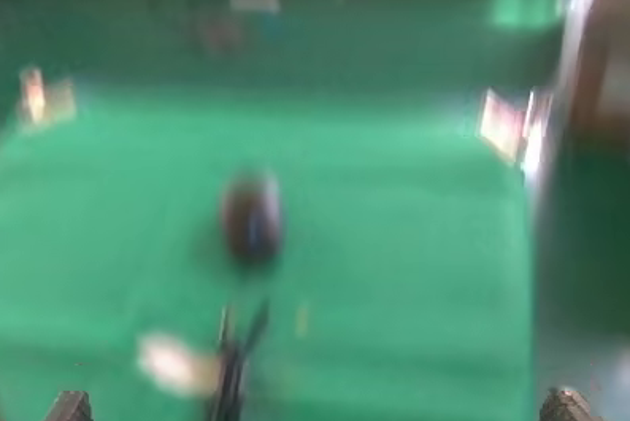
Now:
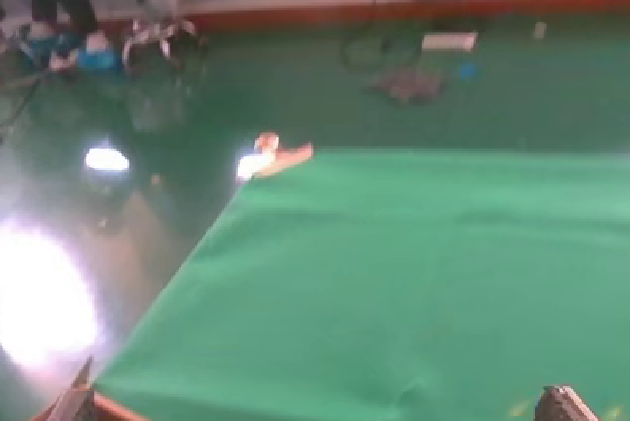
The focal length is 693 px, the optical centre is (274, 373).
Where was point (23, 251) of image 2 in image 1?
out of view
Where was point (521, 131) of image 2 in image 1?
[318, 90]
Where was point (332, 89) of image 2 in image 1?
[141, 43]
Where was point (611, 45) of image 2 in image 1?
[399, 11]
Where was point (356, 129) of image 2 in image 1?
[164, 84]
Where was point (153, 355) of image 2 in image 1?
out of view
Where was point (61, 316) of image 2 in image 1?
out of view
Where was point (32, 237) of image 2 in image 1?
out of view
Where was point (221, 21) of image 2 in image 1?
out of view
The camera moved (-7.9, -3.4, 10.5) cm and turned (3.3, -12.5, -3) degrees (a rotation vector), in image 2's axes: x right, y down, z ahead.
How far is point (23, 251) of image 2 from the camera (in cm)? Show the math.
Same point in image 1: out of view, so can't triangulate
Depth by eye ~ 225.5 cm
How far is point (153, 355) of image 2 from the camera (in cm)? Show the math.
Same point in image 1: out of view, so can't triangulate
Depth by eye ~ 59.7 cm
